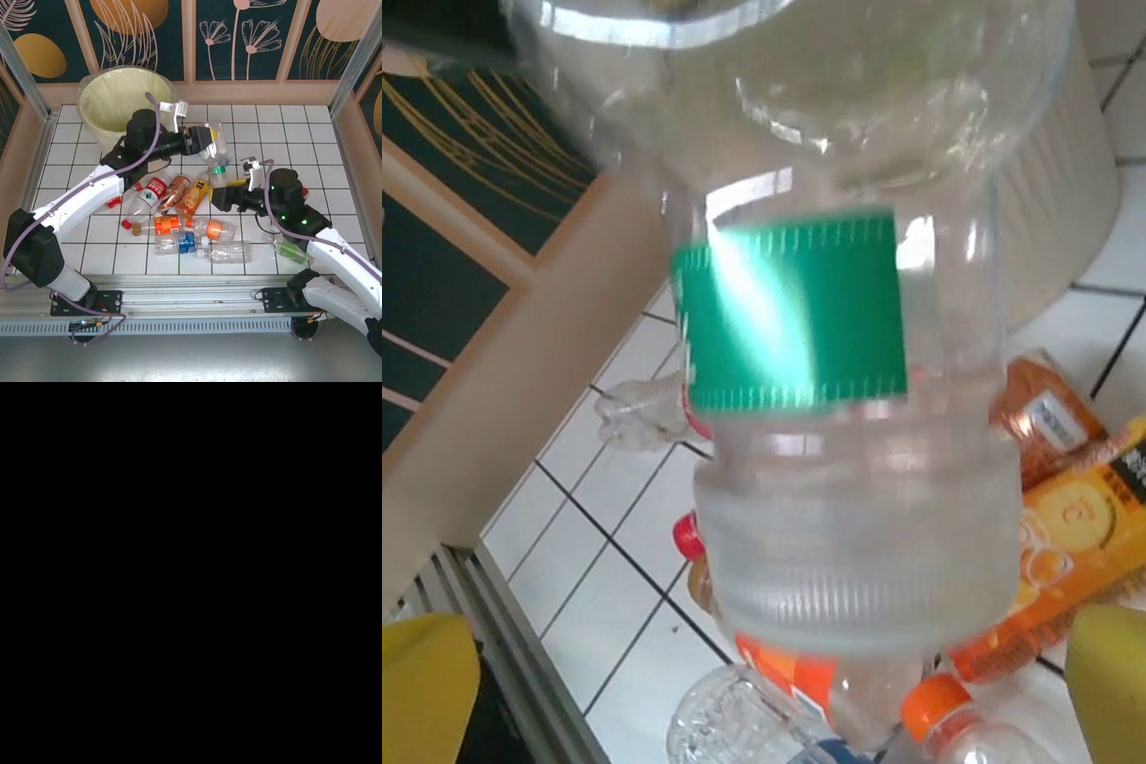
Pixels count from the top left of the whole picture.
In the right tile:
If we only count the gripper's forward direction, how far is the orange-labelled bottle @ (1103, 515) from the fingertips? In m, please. 0.137 m
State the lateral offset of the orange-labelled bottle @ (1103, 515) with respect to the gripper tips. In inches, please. right: 5.2 in
